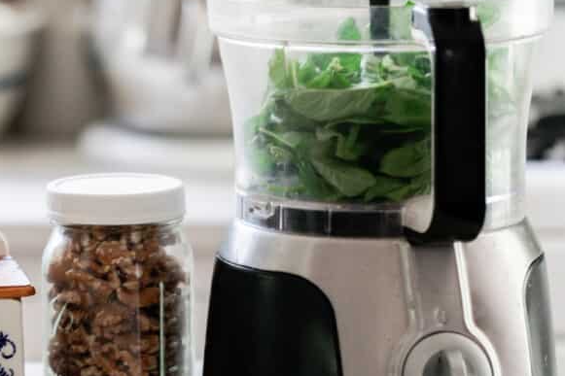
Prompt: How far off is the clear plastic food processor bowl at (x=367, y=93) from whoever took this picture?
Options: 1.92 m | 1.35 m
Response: 1.35 m

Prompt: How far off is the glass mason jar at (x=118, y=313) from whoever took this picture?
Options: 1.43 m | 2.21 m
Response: 1.43 m

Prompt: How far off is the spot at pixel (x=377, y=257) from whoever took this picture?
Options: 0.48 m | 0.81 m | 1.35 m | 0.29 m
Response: 1.35 m

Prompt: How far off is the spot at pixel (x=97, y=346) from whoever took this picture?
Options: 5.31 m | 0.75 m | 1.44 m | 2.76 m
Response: 1.44 m

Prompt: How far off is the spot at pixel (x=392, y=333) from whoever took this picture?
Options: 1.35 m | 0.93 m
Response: 1.35 m

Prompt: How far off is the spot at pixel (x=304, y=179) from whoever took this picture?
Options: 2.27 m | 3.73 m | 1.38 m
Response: 1.38 m

